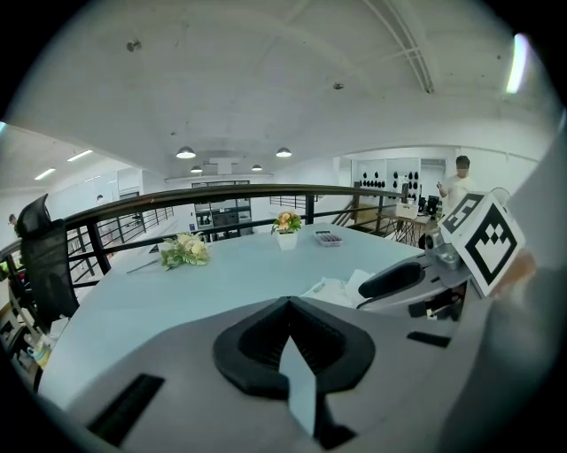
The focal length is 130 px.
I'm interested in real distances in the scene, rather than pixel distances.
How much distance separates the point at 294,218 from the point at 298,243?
0.387 ft

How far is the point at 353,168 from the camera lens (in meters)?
4.79

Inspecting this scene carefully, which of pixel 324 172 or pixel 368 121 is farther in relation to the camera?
pixel 324 172

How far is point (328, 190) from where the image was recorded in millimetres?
1026

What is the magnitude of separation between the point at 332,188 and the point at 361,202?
4040mm

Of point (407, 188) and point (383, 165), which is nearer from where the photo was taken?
point (407, 188)

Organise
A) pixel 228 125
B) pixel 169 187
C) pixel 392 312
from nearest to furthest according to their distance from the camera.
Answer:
pixel 392 312
pixel 228 125
pixel 169 187

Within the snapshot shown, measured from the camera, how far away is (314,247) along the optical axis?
0.51m

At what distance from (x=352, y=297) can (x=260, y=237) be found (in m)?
0.49

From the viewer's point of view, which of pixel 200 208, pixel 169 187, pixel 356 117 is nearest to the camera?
pixel 356 117

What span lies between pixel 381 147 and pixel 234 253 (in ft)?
13.77

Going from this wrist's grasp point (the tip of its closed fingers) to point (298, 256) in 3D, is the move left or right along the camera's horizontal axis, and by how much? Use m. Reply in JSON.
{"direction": "right", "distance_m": 0.032}

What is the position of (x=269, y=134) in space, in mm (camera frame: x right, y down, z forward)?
(-581, -3326, 4123)

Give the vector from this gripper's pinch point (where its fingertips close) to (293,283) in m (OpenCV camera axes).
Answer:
(0.010, 0.079, 0.196)

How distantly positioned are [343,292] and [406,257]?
0.37m

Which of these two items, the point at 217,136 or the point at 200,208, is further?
the point at 200,208

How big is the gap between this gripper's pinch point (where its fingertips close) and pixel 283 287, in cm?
20.3

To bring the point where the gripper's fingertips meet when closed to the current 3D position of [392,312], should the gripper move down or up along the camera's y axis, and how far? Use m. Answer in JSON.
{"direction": "down", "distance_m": 0.038}

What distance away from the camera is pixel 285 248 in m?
0.48

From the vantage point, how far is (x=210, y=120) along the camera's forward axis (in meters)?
2.92

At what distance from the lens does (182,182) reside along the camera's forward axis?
4.96 meters

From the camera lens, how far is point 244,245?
21.15 inches

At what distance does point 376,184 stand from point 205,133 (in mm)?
6253

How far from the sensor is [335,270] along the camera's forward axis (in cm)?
35.2

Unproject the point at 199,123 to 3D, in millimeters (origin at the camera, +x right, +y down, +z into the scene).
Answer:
(-2497, -3039, 2873)

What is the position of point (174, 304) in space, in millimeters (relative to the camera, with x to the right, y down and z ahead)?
(-241, 165, 214)

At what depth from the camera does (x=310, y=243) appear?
54.7cm
